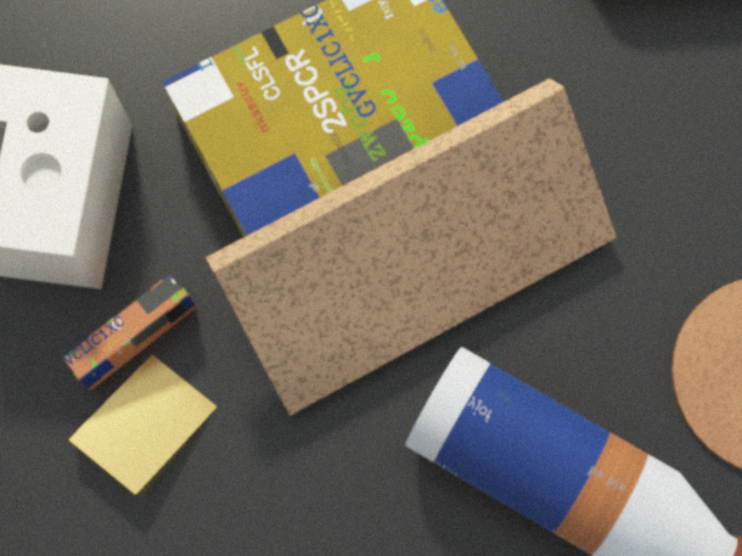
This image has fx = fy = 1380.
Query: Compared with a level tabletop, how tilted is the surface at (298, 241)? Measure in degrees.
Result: 41°
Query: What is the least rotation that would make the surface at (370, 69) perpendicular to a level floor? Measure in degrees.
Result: 90°
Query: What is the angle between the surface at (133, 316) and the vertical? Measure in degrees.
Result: 90°
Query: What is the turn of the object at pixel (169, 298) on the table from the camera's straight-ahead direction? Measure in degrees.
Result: 53°
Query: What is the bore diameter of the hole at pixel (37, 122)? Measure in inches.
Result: 0.4 inches
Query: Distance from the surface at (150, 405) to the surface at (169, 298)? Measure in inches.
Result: 2.1 inches
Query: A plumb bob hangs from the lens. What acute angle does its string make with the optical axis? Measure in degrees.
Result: 14°
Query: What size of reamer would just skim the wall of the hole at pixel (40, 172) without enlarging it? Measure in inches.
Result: 0.7 inches
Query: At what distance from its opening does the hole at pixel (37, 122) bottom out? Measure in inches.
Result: 0.6 inches
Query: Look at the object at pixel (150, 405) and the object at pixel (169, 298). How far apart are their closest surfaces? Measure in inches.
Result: 0.2 inches
